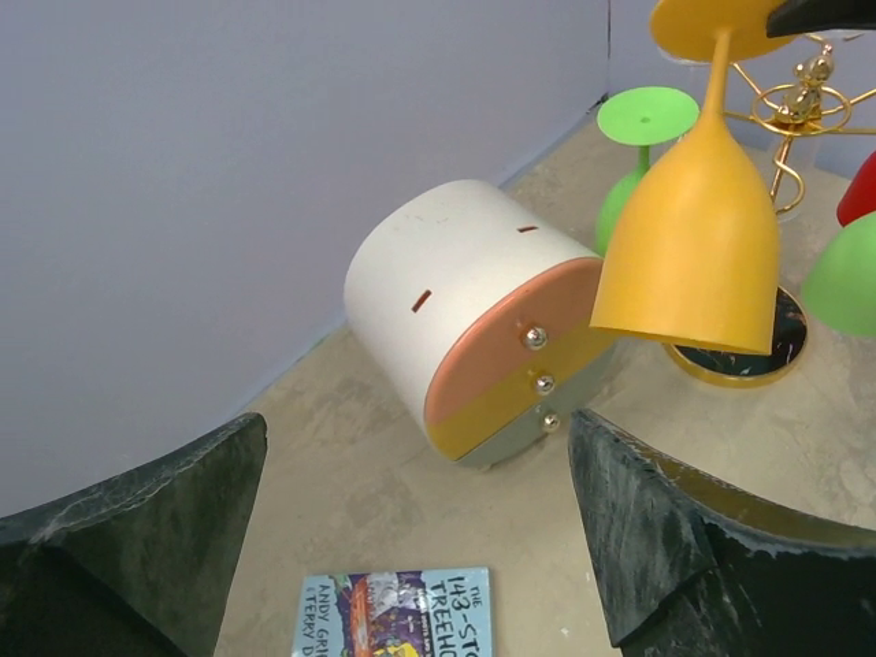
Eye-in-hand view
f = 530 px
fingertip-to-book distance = 44.6 cm
